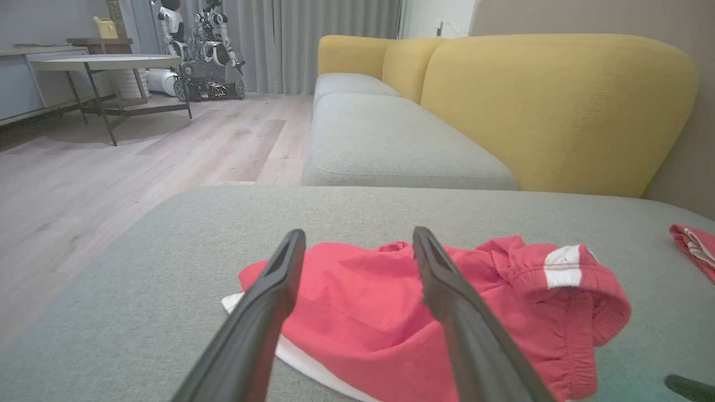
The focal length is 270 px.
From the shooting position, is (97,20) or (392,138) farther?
(97,20)

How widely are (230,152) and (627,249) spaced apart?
1.727m

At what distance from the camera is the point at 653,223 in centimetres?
44.6

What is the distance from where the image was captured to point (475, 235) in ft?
1.195

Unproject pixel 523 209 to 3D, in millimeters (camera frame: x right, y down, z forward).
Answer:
(271, -7, 442)

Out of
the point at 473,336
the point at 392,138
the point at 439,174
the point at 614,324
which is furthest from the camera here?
the point at 392,138

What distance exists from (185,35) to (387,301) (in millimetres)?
3893

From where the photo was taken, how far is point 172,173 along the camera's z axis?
4.331 ft

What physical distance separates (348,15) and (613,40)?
11.075 ft

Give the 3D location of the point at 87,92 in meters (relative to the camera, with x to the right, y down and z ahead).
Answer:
(-2.064, -0.928, 1.969)

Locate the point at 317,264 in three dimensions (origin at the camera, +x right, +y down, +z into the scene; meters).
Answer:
(-0.040, 0.050, 0.266)

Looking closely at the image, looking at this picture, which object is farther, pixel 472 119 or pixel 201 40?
pixel 201 40

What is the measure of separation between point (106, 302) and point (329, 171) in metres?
0.475

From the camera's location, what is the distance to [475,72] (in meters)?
1.008

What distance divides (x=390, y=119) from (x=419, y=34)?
2.072m

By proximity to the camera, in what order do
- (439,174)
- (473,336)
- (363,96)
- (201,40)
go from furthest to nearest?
(201,40) > (363,96) > (439,174) > (473,336)

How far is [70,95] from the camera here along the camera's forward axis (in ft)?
5.965

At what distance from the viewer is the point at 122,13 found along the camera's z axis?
8.176 ft

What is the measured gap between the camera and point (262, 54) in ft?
10.807

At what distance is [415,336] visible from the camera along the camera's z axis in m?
0.195

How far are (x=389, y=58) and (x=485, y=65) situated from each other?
5.421ft

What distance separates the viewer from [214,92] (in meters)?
2.861

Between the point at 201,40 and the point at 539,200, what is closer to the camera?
the point at 539,200
